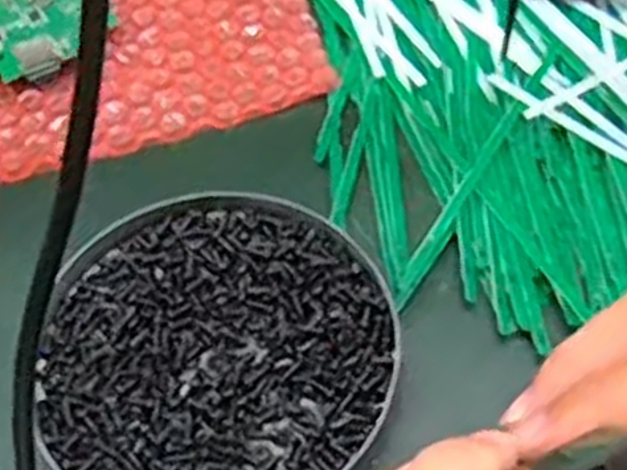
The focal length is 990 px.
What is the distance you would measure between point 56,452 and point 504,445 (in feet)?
0.462

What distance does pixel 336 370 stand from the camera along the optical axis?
303 mm

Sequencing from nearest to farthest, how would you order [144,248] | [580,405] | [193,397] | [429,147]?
[580,405] < [193,397] < [144,248] < [429,147]

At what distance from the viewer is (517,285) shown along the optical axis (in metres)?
0.327

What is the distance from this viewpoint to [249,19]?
1.330ft

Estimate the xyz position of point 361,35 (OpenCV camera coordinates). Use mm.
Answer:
(19, -79, 395)

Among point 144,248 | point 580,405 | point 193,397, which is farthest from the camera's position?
point 144,248

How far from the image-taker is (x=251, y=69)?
0.390 metres

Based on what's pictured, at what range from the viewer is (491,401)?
0.313 metres

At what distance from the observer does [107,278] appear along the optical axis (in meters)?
0.323

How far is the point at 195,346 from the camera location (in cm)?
31.0

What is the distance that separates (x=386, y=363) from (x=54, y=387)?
0.334ft

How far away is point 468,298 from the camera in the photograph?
0.327m

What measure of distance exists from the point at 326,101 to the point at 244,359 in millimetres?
118

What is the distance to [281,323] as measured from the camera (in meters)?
0.311

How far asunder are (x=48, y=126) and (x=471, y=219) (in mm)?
164

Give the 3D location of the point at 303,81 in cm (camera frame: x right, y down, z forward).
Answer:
(-0.4, -5.9, 38.4)

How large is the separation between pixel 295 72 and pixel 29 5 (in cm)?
11.5

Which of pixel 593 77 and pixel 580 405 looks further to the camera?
pixel 593 77

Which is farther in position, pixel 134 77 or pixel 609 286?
pixel 134 77

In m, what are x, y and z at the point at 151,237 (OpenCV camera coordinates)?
(-0.054, 0.001, 0.331)

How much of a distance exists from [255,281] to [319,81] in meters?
0.100

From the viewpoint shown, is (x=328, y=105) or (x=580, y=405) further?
(x=328, y=105)
